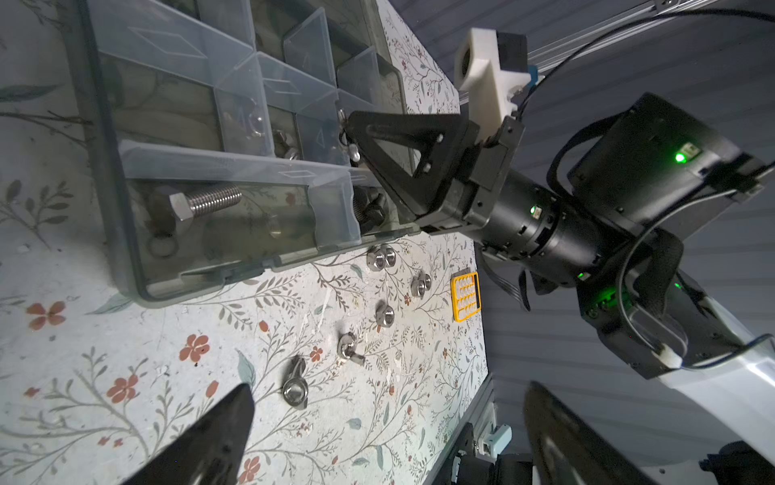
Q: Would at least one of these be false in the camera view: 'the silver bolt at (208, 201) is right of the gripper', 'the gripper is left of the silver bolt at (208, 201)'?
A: yes
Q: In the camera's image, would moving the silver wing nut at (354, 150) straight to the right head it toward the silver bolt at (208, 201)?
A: no
